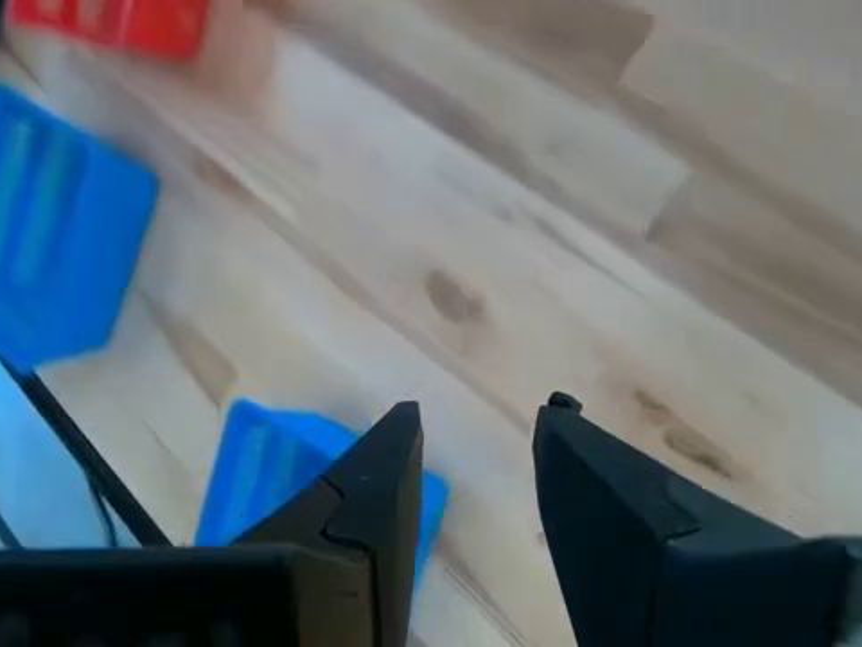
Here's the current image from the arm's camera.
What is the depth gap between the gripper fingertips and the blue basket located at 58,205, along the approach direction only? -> 26.8 centimeters
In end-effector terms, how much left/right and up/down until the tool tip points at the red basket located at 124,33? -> left by 18.2 centimeters / up by 9.6 centimeters
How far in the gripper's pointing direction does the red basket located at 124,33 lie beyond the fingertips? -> 26.8 centimeters
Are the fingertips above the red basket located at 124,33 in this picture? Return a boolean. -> false
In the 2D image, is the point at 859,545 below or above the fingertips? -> below
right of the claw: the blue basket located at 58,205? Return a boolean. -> false
